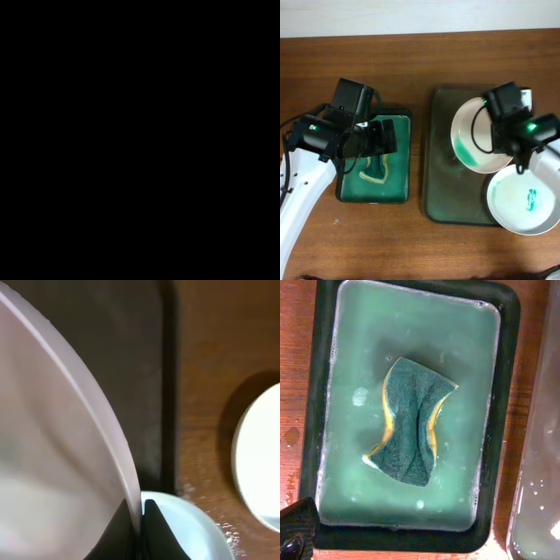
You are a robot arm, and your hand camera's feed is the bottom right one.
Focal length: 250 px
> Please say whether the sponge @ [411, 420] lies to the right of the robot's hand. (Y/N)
N
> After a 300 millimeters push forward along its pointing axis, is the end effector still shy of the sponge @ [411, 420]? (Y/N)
N
